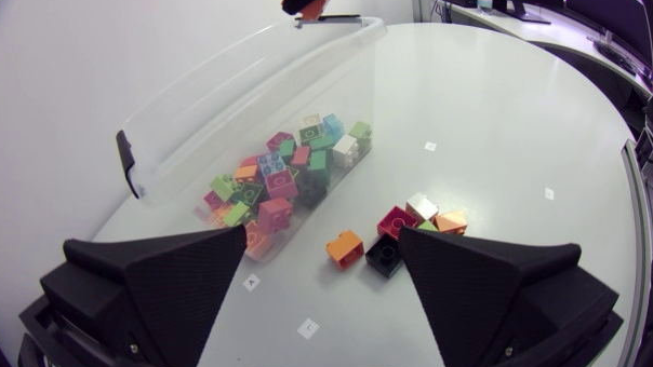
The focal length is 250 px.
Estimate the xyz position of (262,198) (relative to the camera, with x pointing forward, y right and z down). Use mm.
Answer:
(208, -56, 13)

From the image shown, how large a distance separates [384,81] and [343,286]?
407 mm

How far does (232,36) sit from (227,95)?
0.310 m

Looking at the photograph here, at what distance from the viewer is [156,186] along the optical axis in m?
0.113

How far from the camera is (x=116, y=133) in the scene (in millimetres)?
352

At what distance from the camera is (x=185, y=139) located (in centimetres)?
26.9

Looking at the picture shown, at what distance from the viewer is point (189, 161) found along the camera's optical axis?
0.408 feet

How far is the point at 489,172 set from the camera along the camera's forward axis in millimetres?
277

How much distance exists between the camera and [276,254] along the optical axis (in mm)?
267

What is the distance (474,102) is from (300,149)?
355 mm

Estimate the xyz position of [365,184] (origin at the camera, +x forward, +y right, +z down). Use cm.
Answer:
(31.1, 5.0, 0.1)

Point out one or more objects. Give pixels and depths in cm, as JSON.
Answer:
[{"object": "container", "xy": [245, 111], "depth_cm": 14.4}]

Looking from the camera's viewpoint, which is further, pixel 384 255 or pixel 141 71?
pixel 141 71

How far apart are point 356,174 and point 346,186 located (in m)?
0.023

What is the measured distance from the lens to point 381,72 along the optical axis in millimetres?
495

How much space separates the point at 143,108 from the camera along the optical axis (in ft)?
0.711

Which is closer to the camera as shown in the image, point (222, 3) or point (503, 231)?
point (503, 231)
